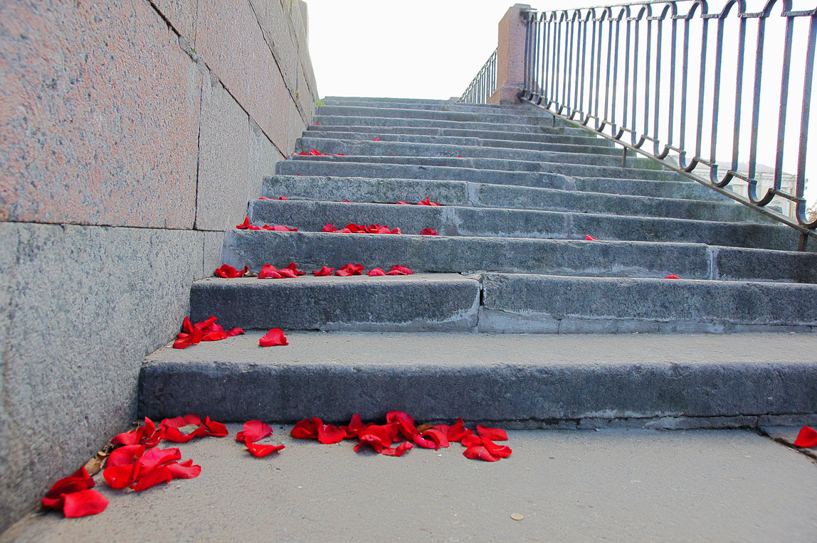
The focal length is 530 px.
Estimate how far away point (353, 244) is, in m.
1.990
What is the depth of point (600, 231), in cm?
241.2
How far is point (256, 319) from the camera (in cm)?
163.5
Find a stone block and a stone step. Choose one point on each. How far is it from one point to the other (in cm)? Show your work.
Stone block: at (222, 160), depth ≈ 185.8 cm
Stone step: at (518, 224), depth ≈ 235.8 cm
Gap in the image plane ≈ 114.6 cm
Depth gap = 235.8 - 185.8 = 50.0 cm
Distance = sqrt(gap in the image plane^2 + depth gap^2) = sqrt(114.6^2 + 50.0^2) = 125.0 cm
